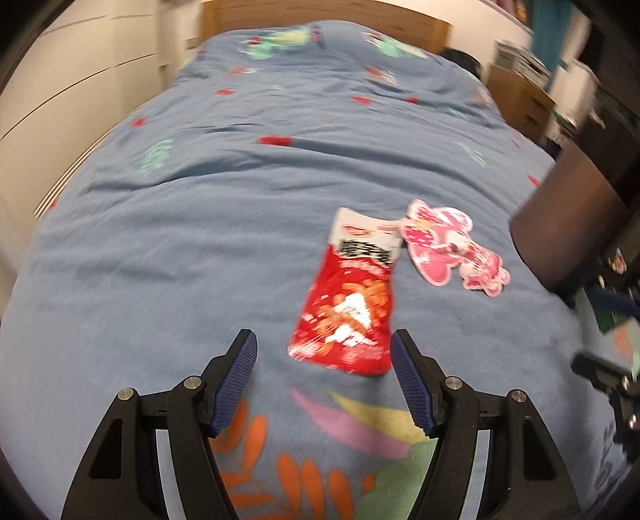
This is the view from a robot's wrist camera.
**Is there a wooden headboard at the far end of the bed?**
Yes, a wooden headboard stands at the far end of the bed.

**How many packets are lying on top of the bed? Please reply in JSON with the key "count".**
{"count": 2}

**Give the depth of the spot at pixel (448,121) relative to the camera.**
18.3 in

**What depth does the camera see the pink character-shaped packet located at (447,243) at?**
7.5 in

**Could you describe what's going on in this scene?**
A gripper with two black fingers and blue pads is facing a bed with a blue patterned cover. A red and white packet and a pink shaped one lie next to each other on the bed. Pale cabinets or panels stand to the left, and there is wooden furniture and some clutter to the right.

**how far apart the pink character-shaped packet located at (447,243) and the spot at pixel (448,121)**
19.0 in

